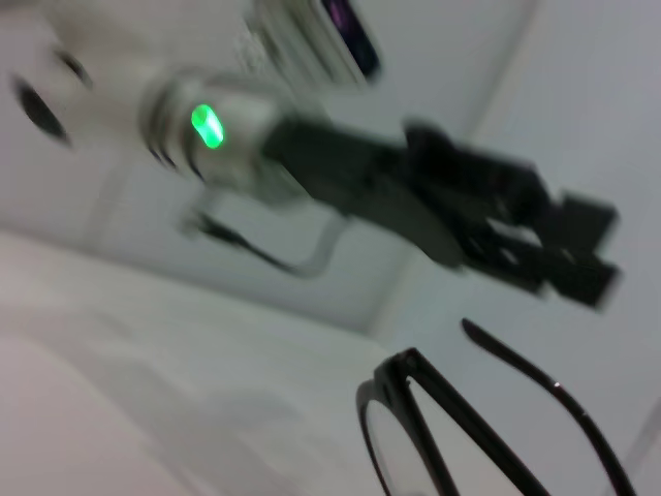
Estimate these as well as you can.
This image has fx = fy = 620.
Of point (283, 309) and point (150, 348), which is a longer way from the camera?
Point (283, 309)
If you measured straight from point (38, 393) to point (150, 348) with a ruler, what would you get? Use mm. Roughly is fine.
129 mm
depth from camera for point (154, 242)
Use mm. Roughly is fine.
684 mm
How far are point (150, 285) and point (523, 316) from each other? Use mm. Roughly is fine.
405 mm
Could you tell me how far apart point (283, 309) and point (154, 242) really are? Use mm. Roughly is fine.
182 mm
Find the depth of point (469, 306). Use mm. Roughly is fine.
736 mm
